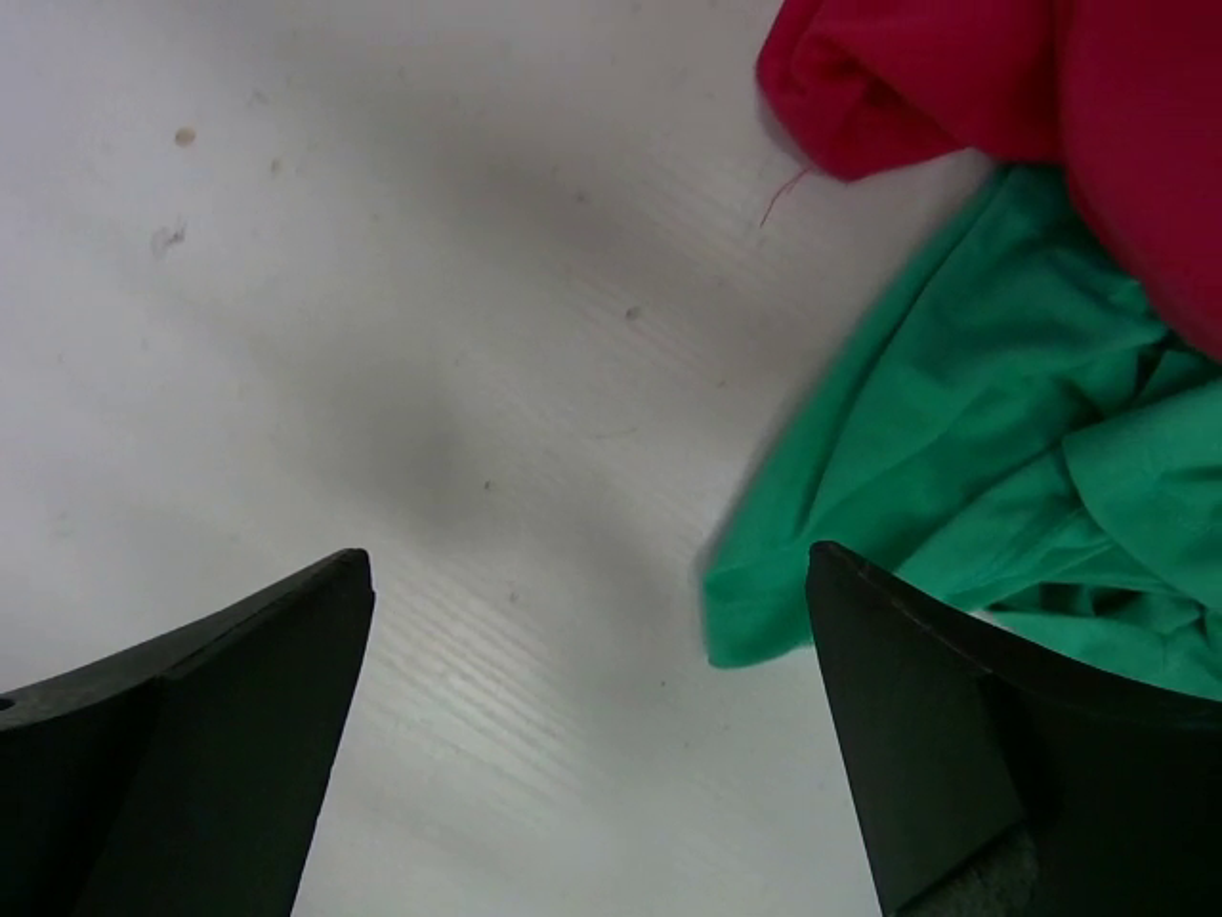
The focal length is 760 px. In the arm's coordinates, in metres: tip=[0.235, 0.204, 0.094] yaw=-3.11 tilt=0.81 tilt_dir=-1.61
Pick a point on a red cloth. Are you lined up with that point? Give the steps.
Red cloth: at (1100, 86)
Where the gripper would land, going straight down: (580, 513)
Error right in the image ≈ 0.125 m
Error up in the image ≈ 0.106 m
Image right, in the arm's axes = (cos(yaw), sin(yaw)) = (cos(-3.11), sin(-3.11)) = (-1.000, -0.032)
Image up, in the arm's axes = (-sin(yaw), cos(yaw)) = (0.032, -1.000)
Move = error right × image right + error up × image up = 0.125 × (-1.000, -0.032) + 0.106 × (0.032, -1.000) = (-0.122, -0.110) m
Target = tip + move = (0.235, 0.204) + (-0.122, -0.110) = (0.113, 0.094) m
Length of the move = √((-0.122)² + (-0.110)²) = 0.164 m
Lined up (within 0.02 m)? 0.164 ≥ 0.02, so no
